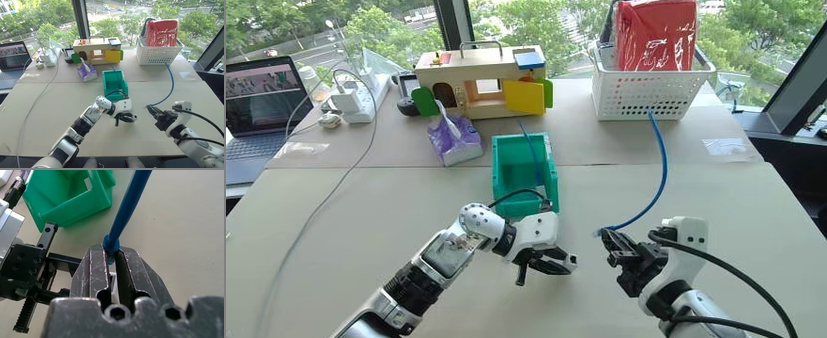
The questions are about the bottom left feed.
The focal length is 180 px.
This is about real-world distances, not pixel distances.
A straight line from the spot at pixel (103, 269) to the spot at pixel (176, 275) would be 11.0 centimetres long.
In camera coordinates, the spot at pixel (105, 173) has a depth of 24.3 centimetres.
The spot at pixel (103, 269) sits 7.3 centimetres from the camera.
Going straight from the spot at pixel (105, 173) to the spot at pixel (212, 221) covers 14.8 centimetres.
Relative to the camera, the spot at pixel (176, 275) sits at a depth of 16.5 centimetres.
The z-distance from the camera to the spot at pixel (49, 293) is 15.5 centimetres.
